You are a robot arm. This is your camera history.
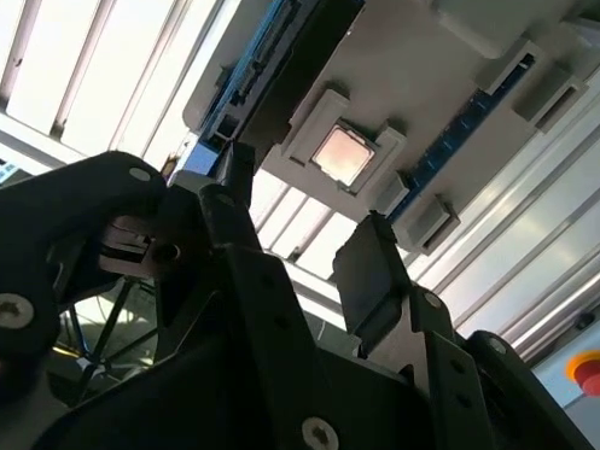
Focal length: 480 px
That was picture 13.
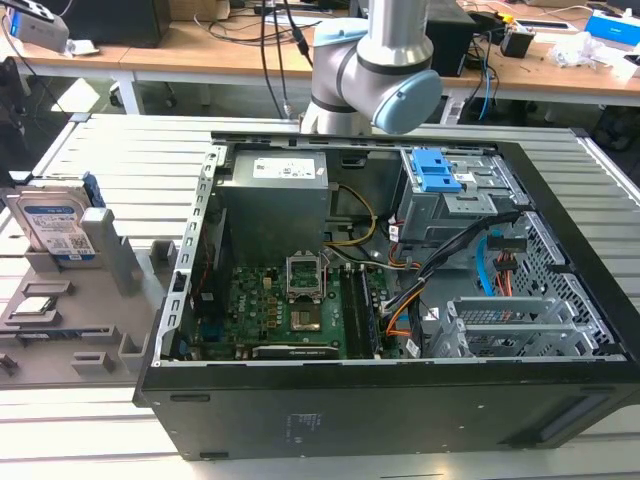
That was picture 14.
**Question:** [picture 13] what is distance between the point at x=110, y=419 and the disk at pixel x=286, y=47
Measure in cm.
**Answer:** Measured point to point, the point at x=110, y=419 and the disk at pixel x=286, y=47 are 13.0 centimeters apart.

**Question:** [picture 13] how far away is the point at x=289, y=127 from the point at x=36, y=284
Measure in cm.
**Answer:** The Euclidean distance from the point at x=36, y=284 to the point at x=289, y=127 measures 11.7 centimeters.

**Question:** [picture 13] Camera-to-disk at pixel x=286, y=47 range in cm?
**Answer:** Looking through the camera, the disk at pixel x=286, y=47 is about 15.8 centimeters away.

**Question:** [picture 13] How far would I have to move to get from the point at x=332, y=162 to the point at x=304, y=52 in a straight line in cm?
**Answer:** A straight line from the point at x=332, y=162 to the point at x=304, y=52 would be 17.2 centimeters long.

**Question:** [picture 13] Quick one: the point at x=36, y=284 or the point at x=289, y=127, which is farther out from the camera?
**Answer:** Checking the point at x=289, y=127 against the point at x=36, y=284, the farther from the camera turns out to be the point at x=289, y=127.

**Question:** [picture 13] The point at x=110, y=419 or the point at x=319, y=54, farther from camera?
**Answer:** From the camera's viewpoint, the farther of the point at x=110, y=419 and the point at x=319, y=54 is the point at x=319, y=54.

